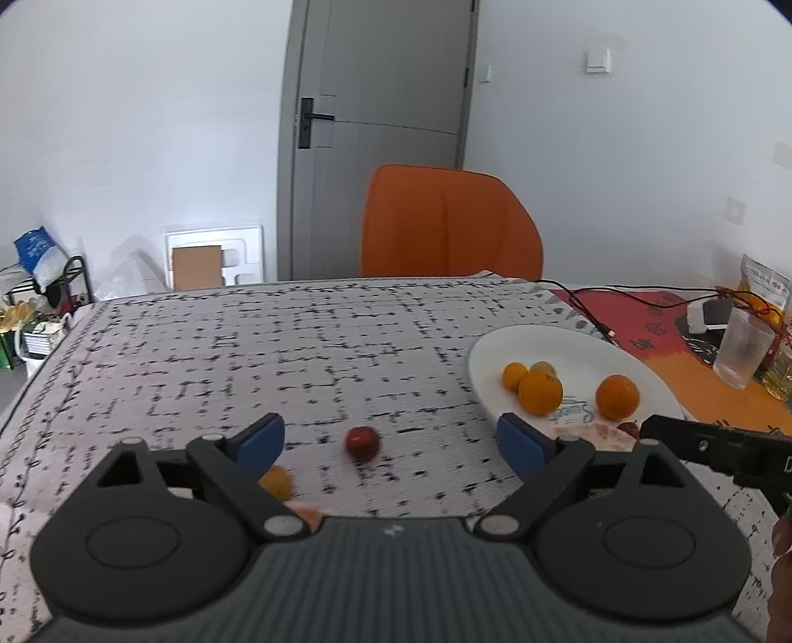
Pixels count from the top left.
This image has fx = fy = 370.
Teleop here, how wide is the small red fruit located at (363,443) so I can set the jaws? Answer in a sentence.
=> To fit around the small red fruit located at (363,443), the fingers should spread 24 millimeters.
Give me the direct distance from the small yellow-orange fruit located at (277,482) to the small red fruit located at (363,443). Answer in a sentence.
=> The estimated distance from the small red fruit located at (363,443) to the small yellow-orange fruit located at (277,482) is 62 millimeters.
Between the small red fruit located at (363,443) and the orange chair located at (446,223), what's closest to the camera? Answer in a sentence.
=> Of the orange chair located at (446,223) and the small red fruit located at (363,443), the one nearer the lens is the small red fruit.
Tell me how far into the scene the cloth located at (248,356) sits, measured from the camera. Answer in a sentence.
=> Relative to the camera, the cloth located at (248,356) sits at a depth of 329 millimeters.
